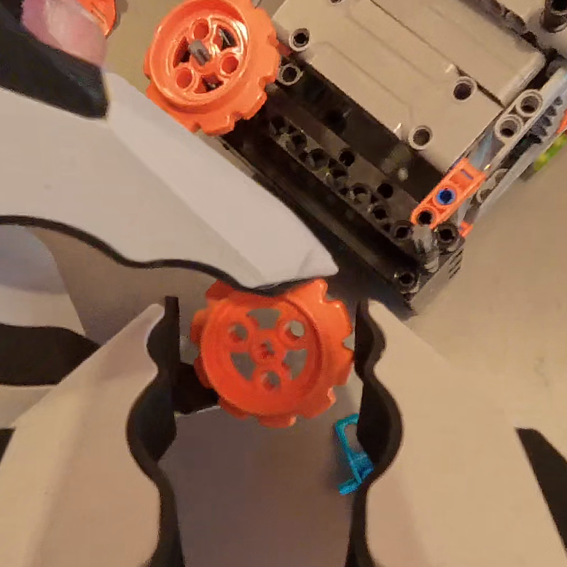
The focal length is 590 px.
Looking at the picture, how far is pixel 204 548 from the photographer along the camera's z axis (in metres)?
0.237

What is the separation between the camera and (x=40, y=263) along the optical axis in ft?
0.501

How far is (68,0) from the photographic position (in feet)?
0.382

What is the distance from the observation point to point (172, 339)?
0.125 meters

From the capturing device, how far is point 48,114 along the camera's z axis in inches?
3.36

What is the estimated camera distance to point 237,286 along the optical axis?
0.117 m

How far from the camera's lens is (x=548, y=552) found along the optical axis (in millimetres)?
70
